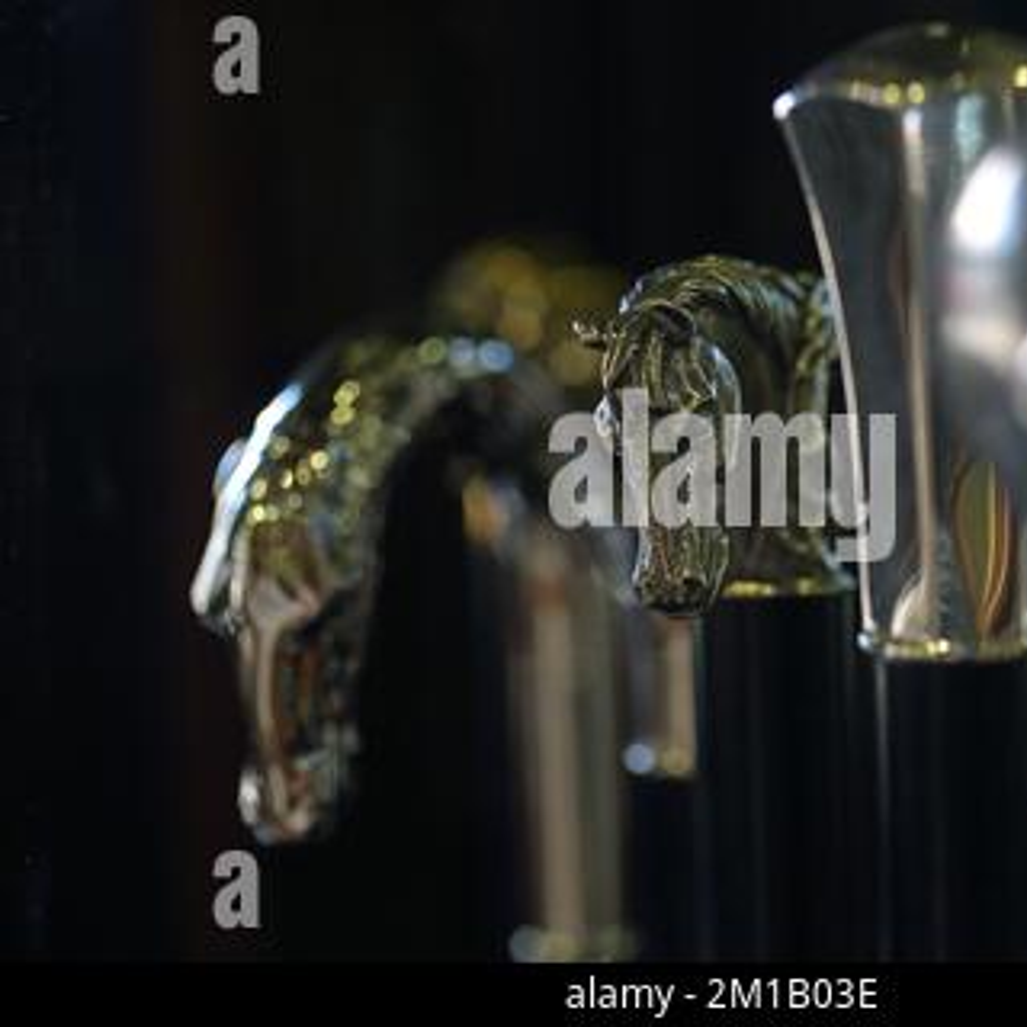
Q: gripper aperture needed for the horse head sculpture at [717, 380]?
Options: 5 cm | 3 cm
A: 3 cm
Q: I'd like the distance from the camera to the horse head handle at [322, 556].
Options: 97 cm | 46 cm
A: 46 cm
